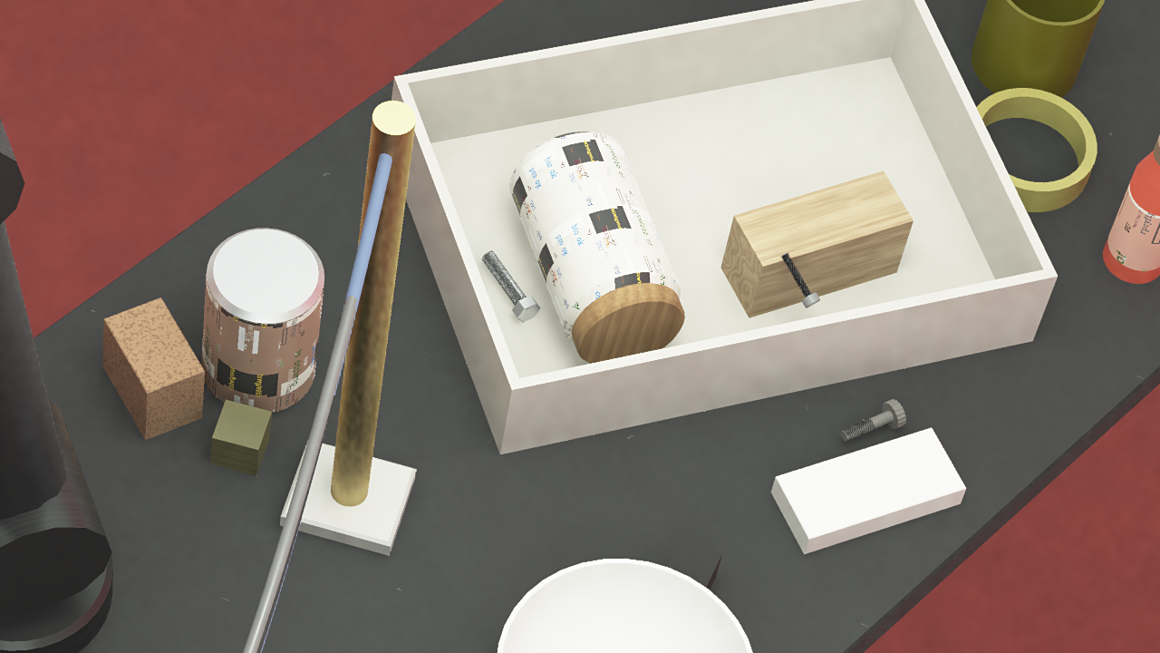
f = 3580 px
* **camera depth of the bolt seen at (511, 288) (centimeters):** 238
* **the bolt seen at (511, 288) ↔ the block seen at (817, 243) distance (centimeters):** 21
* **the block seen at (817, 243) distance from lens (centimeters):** 237
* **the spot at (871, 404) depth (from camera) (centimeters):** 238
